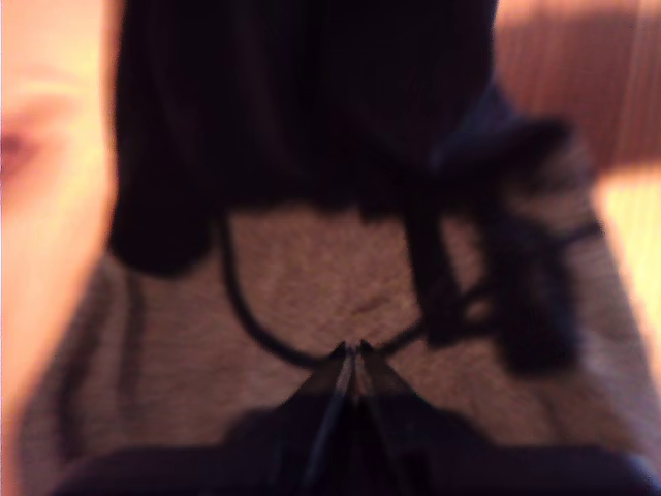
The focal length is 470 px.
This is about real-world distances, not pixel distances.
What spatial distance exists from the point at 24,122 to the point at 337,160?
5.29 inches

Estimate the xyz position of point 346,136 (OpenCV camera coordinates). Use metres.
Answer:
(0.001, -0.038, 0.148)

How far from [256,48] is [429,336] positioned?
4.15 inches

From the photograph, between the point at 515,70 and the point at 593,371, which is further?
the point at 515,70

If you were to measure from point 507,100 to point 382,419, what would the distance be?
0.11 meters

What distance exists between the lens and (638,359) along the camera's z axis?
5.40 inches

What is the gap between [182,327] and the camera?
15.6 cm

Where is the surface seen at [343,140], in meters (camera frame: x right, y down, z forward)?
(0.000, -0.038, 0.149)

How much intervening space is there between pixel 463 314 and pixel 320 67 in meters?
0.09

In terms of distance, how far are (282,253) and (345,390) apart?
0.06 metres

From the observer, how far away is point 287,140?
0.497 ft

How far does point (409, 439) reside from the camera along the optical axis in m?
0.08

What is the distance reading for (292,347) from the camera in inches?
5.79

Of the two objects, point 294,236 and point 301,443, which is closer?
point 301,443

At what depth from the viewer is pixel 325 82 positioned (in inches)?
5.78

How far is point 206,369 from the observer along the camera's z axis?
15.1cm

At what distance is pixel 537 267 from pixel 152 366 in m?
0.13

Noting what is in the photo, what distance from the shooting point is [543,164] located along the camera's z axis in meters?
0.15

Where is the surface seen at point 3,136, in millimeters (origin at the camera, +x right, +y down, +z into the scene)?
(-137, -49, 190)

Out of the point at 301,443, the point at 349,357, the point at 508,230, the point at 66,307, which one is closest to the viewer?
the point at 301,443

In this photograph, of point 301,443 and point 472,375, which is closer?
point 301,443

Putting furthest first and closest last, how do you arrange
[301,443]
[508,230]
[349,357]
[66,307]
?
[66,307] > [508,230] > [349,357] > [301,443]

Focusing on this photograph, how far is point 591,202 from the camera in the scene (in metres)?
0.15
